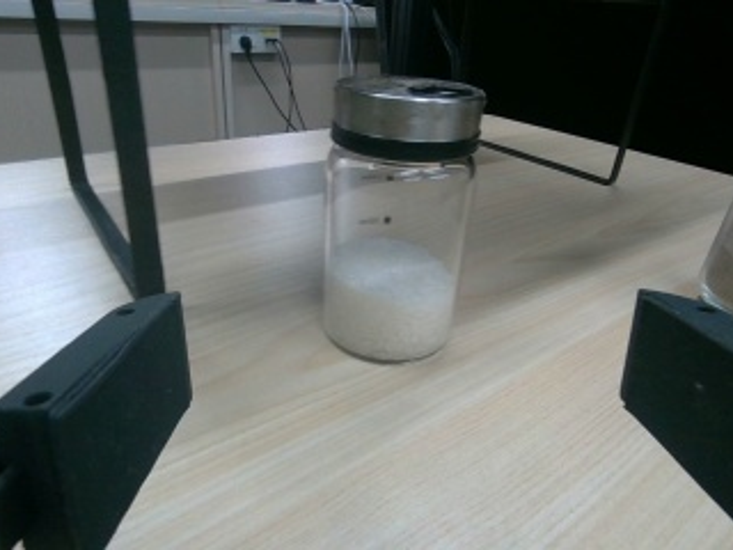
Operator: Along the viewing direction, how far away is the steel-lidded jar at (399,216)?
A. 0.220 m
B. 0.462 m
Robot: A. 0.220 m
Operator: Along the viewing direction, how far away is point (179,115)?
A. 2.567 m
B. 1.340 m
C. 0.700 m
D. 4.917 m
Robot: B. 1.340 m
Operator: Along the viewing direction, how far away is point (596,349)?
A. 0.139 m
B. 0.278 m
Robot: B. 0.278 m
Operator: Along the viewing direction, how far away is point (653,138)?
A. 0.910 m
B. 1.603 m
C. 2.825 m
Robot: A. 0.910 m
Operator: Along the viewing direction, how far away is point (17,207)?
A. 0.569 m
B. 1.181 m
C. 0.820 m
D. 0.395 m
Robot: D. 0.395 m
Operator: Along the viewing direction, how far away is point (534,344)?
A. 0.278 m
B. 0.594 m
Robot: A. 0.278 m
